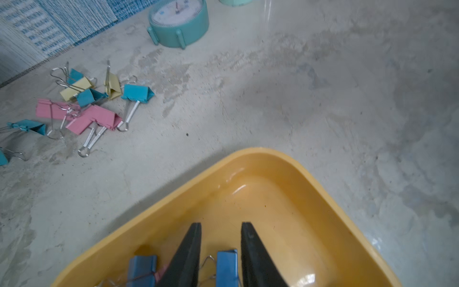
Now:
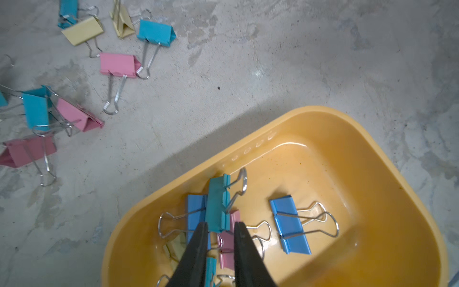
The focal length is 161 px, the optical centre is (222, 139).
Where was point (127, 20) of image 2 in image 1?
[115, 85]
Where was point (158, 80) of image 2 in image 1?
[135, 132]
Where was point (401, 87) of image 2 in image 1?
[365, 119]
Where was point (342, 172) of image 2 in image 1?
[307, 214]
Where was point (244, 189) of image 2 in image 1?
hidden
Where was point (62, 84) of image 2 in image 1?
[57, 141]
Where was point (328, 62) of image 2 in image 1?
[289, 102]
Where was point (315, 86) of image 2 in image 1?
[278, 125]
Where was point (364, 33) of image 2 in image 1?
[321, 74]
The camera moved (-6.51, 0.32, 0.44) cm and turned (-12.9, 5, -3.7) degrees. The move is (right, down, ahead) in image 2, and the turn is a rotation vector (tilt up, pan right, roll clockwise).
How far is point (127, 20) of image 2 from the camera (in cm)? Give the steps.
Same point in image 1: (115, 85)
Lens distortion: small, but non-square pixels can throw off triangulation
Estimated depth ≈ 24.6 cm
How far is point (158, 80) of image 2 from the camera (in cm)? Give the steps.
Same point in image 1: (135, 132)
Lens distortion: small
Without the rotation = (135, 132) rotated by (12.9, -5, 3.7) degrees = (114, 86)
Parallax in x = 114 − 158 = -44 px
Pixels from centre = 114 − 222 = -108 px
Depth = (focal length × move right − pixels from centre × move ahead) / parallax = (161 × (-6.51) − (-108) × 0.44) / (-44) = (-1048.11 − (-47.52)) / (-44) = -1000.59 / (-44) = 22.7 cm
